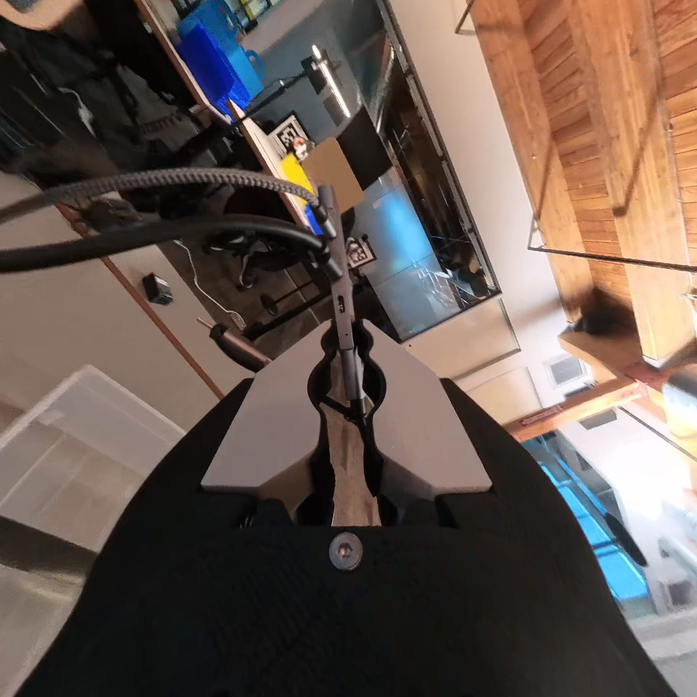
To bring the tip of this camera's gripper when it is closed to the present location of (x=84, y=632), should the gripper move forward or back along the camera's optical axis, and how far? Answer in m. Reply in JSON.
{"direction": "back", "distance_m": 0.109}

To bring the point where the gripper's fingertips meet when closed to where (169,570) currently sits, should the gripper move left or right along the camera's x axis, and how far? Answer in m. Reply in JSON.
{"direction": "left", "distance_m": 0.029}

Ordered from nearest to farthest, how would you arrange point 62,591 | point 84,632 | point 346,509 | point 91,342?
1. point 84,632
2. point 62,591
3. point 91,342
4. point 346,509

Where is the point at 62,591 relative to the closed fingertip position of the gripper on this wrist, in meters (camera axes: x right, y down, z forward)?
(-0.293, 0.263, 0.146)

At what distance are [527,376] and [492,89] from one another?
3669 mm

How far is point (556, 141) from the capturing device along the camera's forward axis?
10.503 ft

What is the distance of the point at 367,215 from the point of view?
3753 millimetres

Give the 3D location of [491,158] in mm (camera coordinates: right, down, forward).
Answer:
(1660, -2203, 3390)

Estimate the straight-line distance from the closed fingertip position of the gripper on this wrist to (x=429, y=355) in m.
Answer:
4.440

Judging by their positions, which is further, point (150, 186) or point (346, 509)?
point (346, 509)

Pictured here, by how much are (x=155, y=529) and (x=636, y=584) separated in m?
6.917

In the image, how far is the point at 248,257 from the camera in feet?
8.103

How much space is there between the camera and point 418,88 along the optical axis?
10.447 feet

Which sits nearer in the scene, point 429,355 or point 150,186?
point 150,186

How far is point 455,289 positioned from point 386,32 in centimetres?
294.0

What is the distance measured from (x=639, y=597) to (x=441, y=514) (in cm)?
703.3

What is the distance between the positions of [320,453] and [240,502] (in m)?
0.020

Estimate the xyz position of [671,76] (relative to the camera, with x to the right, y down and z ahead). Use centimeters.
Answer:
(220.8, -186.1, 199.8)

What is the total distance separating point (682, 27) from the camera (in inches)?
71.78

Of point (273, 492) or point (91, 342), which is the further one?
point (91, 342)

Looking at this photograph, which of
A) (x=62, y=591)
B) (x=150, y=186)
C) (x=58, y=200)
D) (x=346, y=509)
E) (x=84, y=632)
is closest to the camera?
(x=84, y=632)

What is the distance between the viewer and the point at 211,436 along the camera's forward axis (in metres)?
0.076

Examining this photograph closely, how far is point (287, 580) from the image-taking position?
1.83 inches

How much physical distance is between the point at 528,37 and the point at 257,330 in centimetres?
387.1

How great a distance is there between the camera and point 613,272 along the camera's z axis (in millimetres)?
3358

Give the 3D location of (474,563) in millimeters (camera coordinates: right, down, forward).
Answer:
(21, 35, 48)

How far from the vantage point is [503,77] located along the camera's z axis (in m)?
3.033
